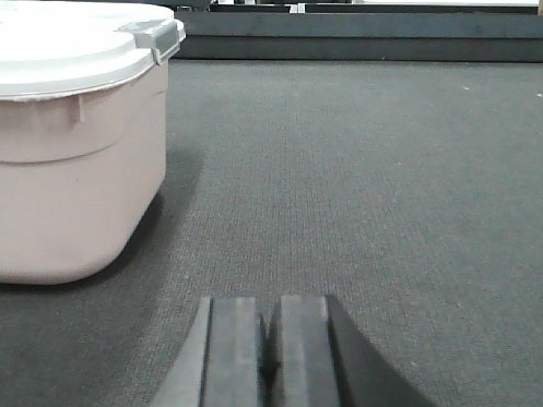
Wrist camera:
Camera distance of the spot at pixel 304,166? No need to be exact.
0.54 metres
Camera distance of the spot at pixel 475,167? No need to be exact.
0.54 metres
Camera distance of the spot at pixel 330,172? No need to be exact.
0.53 metres
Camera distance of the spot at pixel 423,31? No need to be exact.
0.98 metres
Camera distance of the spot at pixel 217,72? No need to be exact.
0.93 metres
